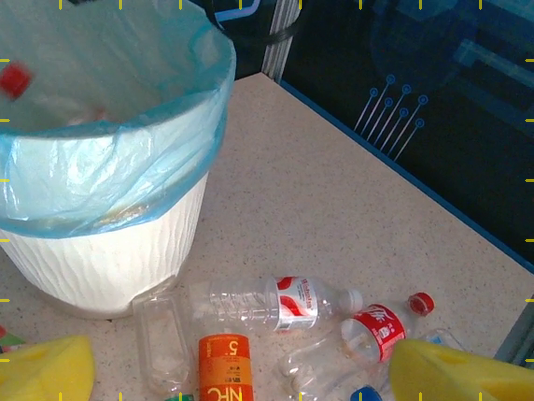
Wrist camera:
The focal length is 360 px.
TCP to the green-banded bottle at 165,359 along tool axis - 0.206 metres
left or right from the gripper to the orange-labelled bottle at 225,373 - left
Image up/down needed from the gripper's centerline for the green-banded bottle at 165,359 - down
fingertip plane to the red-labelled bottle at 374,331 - 0.261 metres
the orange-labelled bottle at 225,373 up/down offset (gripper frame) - down 0.236 metres
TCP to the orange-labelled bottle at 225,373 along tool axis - 0.197 metres
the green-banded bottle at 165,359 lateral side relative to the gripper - left
